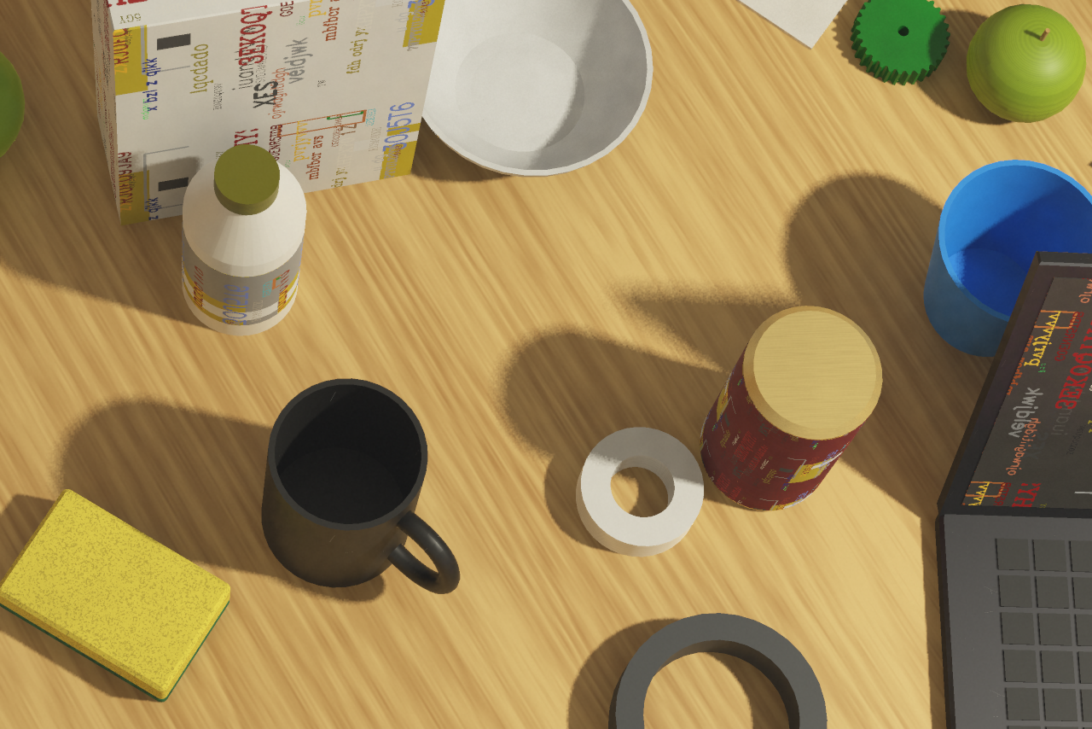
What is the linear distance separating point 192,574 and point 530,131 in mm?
299

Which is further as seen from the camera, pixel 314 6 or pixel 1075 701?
pixel 1075 701

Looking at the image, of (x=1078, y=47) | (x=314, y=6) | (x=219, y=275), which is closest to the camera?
(x=314, y=6)

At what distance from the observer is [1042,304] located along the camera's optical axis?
1269 millimetres

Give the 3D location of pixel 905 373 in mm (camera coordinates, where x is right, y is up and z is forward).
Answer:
(184, -5, 1434)

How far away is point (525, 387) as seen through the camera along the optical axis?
1.405 meters

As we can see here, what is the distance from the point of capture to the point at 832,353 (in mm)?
1300

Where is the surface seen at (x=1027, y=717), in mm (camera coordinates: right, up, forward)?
(235, -172, 1367)

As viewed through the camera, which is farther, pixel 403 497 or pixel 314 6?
pixel 403 497

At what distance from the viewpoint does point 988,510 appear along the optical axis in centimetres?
139.7

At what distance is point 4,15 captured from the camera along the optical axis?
4.719 feet

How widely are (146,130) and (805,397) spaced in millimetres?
332

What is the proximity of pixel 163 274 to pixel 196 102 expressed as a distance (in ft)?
0.450

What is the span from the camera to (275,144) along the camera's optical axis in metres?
1.359

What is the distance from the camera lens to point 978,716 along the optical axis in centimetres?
136.5

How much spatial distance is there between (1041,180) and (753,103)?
0.538ft

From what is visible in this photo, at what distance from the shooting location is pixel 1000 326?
1375mm
